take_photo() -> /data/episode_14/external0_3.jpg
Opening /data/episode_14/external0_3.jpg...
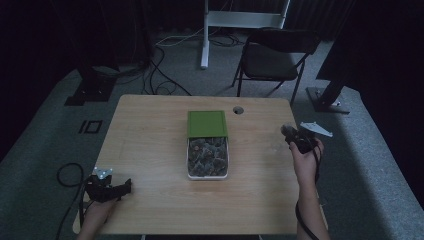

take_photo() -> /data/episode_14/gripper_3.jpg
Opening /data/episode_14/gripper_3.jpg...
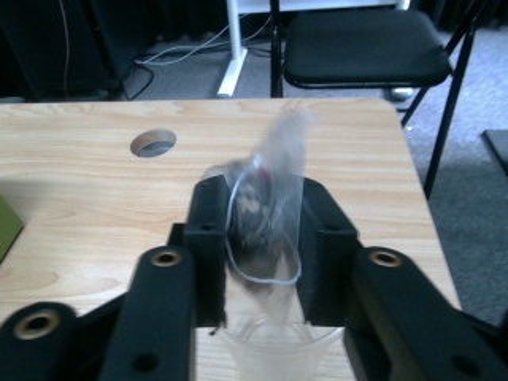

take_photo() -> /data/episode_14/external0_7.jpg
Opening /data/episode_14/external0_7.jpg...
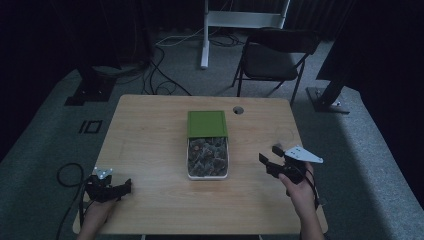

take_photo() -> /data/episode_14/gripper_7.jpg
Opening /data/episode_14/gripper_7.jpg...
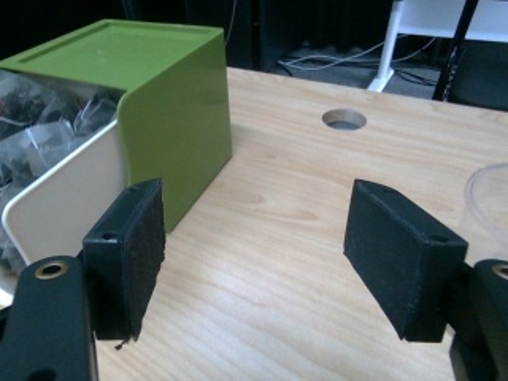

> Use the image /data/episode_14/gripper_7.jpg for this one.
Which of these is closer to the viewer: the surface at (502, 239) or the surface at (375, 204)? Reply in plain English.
The surface at (502, 239) and the surface at (375, 204) differ in depth, and the closer of them is the surface at (375, 204).
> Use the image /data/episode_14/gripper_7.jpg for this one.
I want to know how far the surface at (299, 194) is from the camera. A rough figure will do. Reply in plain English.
The depth of the surface at (299, 194) is 32cm.
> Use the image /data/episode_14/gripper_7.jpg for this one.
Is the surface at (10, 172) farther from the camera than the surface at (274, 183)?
No
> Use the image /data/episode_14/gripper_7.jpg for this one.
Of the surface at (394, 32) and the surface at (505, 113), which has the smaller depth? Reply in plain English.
Of the surface at (394, 32) and the surface at (505, 113), the lower depth value goes to the surface at (505, 113).
